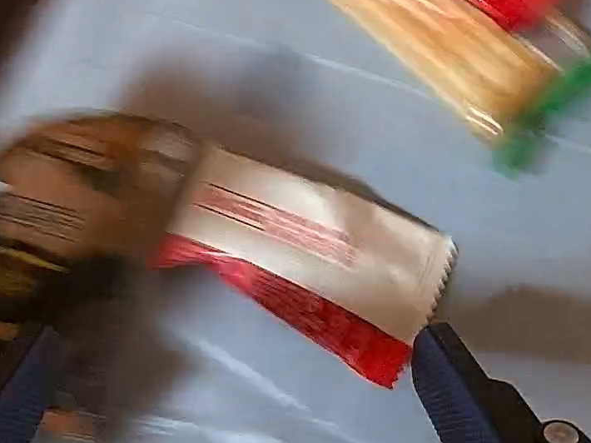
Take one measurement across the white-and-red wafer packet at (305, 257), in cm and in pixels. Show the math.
Real size ≈ 4.2 cm
Edge pixels: (276, 315), (340, 188)
Size in pixels = √((340 - 276)² + (315 - 188)²) = 142 px
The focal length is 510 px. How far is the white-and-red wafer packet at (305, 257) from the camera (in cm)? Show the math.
Distance = focal length × real size / size in pixels = 510 × 4.2 / 142 = 15.1 cm
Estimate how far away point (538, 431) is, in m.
0.07
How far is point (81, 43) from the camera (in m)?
0.24
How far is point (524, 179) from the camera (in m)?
0.13
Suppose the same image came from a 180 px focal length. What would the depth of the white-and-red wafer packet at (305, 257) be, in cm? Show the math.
Distance = focal length × real size / size in pixels = 180 × 4.2 / 142 = 5.3 cm
